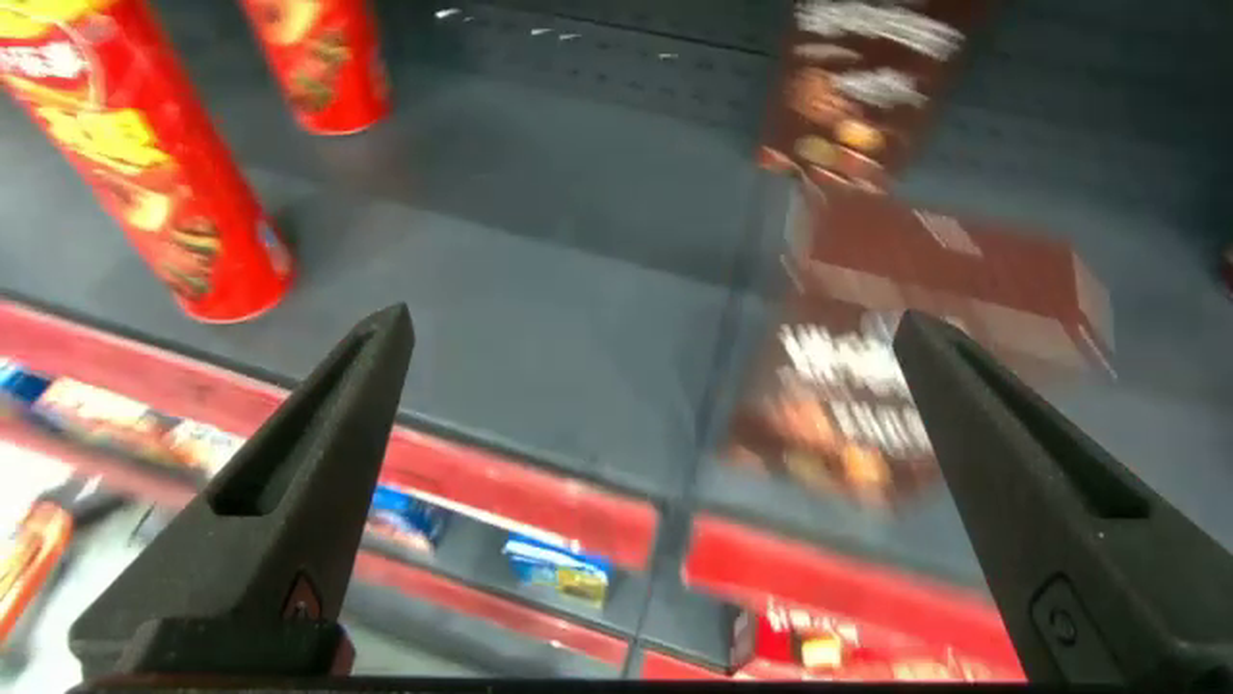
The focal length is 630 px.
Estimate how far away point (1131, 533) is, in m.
0.074
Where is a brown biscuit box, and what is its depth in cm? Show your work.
Location: (871, 56)
Endpoints: (783, 60), (934, 97)
Apparent size = sqrt((934 - 783)^2 + (97 - 60)^2) = 155 px
True size: about 9.4 cm
Depth = focal length * true size / apparent size = 630 * 9.4 / 155 = 38.2 cm
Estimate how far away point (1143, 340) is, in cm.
36.5
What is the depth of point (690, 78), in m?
0.470
